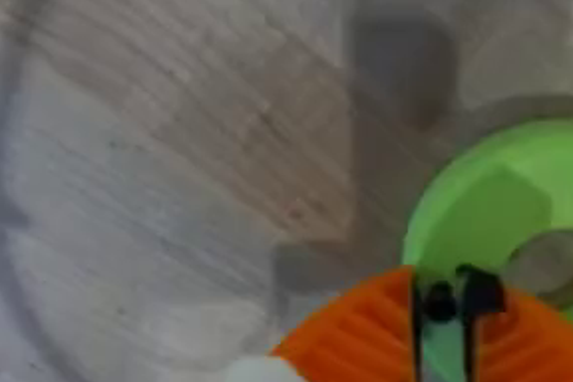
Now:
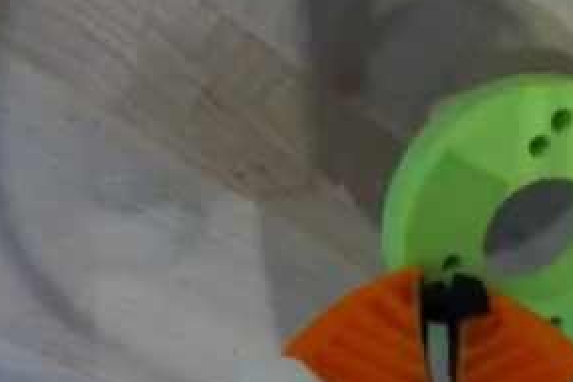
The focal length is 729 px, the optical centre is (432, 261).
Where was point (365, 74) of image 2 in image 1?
[445, 106]
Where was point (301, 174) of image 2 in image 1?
[365, 216]
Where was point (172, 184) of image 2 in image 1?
[221, 221]
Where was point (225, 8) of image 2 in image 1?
[292, 27]
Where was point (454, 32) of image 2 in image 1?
[550, 62]
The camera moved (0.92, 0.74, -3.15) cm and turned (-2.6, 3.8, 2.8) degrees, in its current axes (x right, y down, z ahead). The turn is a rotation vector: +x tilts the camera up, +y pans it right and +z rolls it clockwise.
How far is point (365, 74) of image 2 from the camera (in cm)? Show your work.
Same point in image 1: (445, 106)
Lens distortion: small
With the camera's turn undone = (445, 106) rotated by (2.6, -3.8, -2.8) degrees = (388, 72)
Shift in x = 388 - 365 = 23 px
Pixels from centre = 388 - 432 = -44 px
Depth = (focal length * move right - pixels from centre * move ahead) / shift = (729 * 0.92 - (-44) * (-3.15)) / 23 = (670.68 - 138.6) / 23 = 532.08 / 23 = 23.1 cm
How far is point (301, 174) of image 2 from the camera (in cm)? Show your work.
Same point in image 1: (365, 216)
Lens distortion: small
With the camera's turn undone = (365, 216) rotated by (2.6, -3.8, -2.8) degrees = (313, 187)
Shift in y = 187 - 174 = 13 px
Pixels from centre = 187 - 261 = -74 px
Depth = (focal length * move down - pixels from centre * move ahead) / shift = (729 * 0.74 - (-74) * (-3.15)) / 13 = (539.46 - 233.1) / 13 = 306.36 / 13 = 23.6 cm
